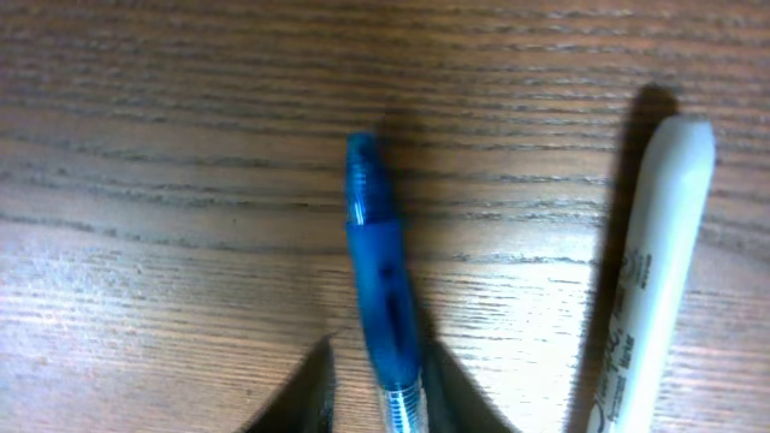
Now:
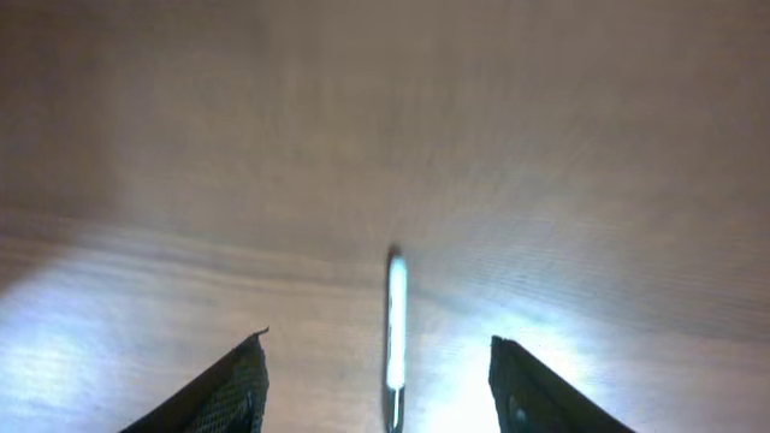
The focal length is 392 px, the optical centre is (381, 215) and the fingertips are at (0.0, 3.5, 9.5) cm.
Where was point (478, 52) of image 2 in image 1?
out of view
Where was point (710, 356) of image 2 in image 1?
out of view
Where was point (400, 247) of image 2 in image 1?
[675, 101]
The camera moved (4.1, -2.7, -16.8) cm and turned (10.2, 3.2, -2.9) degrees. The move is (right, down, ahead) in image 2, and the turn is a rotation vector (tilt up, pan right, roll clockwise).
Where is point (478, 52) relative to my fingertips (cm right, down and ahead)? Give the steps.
Same point in image 1: out of view, so can't triangulate
Depth by eye ≈ 22.3 cm
Right of the camera = (x - centre x) × depth / focal length = (478 - 381) × 22.3 / 392 = 5.5 cm
Down from the camera = (y - centre y) × depth / focal length = (52 - 215) × 22.3 / 392 = -9.3 cm
From the fingertips = (right, down, depth) - fingertips = (5.5, -9.3, 22.3) - (0.0, 3.5, 9.5) = (5.5, -12.8, 12.8) cm
Is that point where the fingertips would close? no
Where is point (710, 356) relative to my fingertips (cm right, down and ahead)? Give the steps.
Same point in image 1: out of view, so can't triangulate
Depth by eye ≈ 24.9 cm
Right of the camera ≈ 21.2 cm
Down from the camera ≈ 9.1 cm
From the fingertips = (right, down, depth) - fingertips = (21.2, 9.1, 24.9) - (0.0, 3.5, 9.5) = (21.2, 5.6, 15.4) cm
Is that point where the fingertips would close? no
